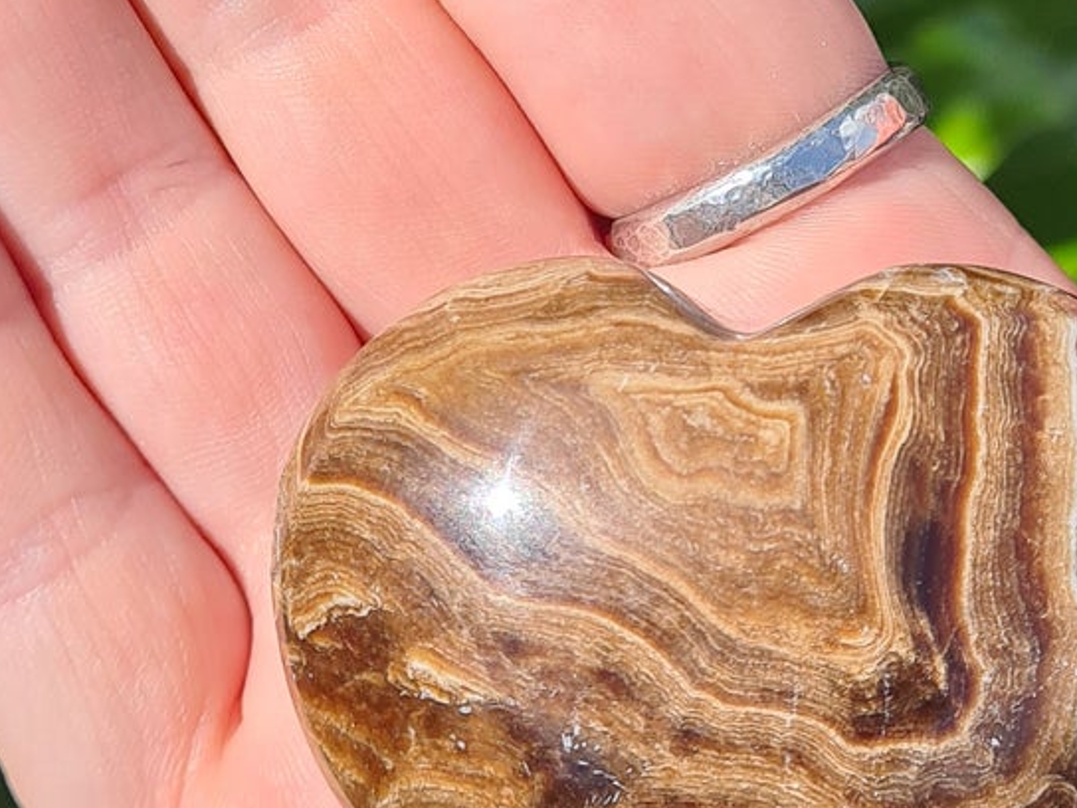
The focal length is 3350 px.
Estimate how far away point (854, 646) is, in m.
0.190
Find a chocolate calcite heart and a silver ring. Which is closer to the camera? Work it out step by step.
Chocolate calcite heart: at (765, 660), depth: about 19.1 cm
Silver ring: at (773, 177), depth: about 21.7 cm
Compare the depths: 19.1 < 21.7
Closer: chocolate calcite heart
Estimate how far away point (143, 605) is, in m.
0.219
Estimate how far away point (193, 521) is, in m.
0.224
